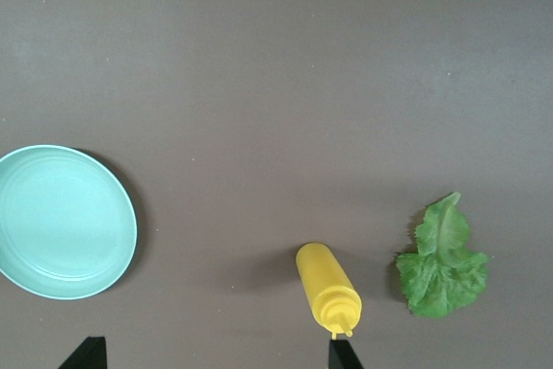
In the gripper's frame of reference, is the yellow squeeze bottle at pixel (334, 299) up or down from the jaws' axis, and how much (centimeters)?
4.5 cm down
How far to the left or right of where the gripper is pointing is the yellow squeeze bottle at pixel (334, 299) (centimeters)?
9.5 cm to the right
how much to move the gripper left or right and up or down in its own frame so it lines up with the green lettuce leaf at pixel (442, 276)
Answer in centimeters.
27.1 cm to the right, then 6.5 cm down
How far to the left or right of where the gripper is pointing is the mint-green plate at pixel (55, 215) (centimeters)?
22.9 cm to the left
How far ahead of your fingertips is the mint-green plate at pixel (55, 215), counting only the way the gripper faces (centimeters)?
32.1 cm
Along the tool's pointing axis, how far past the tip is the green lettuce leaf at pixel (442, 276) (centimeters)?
31.9 cm
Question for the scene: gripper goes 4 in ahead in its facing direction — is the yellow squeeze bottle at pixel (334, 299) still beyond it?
Yes
